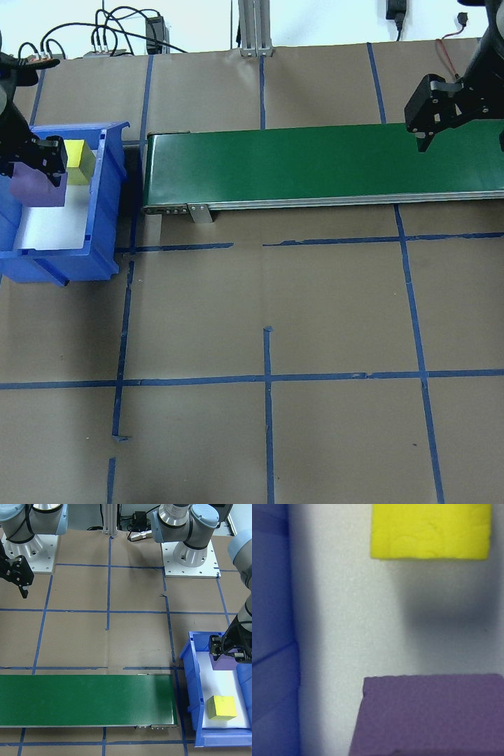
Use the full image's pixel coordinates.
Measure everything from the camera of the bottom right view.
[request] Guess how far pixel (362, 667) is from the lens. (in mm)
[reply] 258mm
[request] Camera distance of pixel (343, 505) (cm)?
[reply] 24.1cm
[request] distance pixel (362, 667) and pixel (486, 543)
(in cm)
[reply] 12.3cm
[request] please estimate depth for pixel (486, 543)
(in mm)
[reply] 176mm
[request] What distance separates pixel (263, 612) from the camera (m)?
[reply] 0.221m
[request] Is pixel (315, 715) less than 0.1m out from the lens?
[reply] nope
